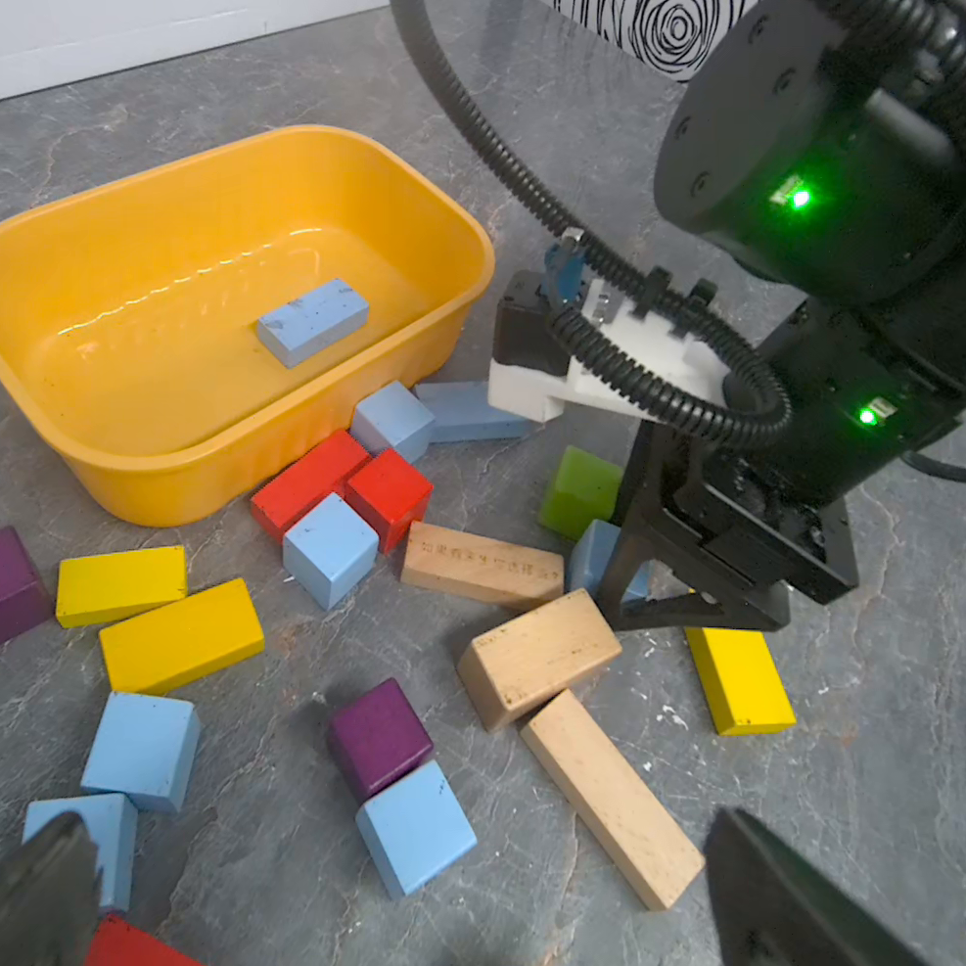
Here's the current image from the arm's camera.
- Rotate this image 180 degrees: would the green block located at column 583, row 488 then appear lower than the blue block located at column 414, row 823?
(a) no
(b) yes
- b
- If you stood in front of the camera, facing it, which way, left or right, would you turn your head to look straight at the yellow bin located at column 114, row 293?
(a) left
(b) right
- b
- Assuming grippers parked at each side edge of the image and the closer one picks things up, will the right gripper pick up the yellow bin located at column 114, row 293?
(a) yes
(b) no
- b
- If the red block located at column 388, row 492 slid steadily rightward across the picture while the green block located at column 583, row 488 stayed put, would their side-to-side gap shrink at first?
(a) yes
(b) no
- a
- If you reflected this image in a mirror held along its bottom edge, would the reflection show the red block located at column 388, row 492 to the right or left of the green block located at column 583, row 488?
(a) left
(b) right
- a
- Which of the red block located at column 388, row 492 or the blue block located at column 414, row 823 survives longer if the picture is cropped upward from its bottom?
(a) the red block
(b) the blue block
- a
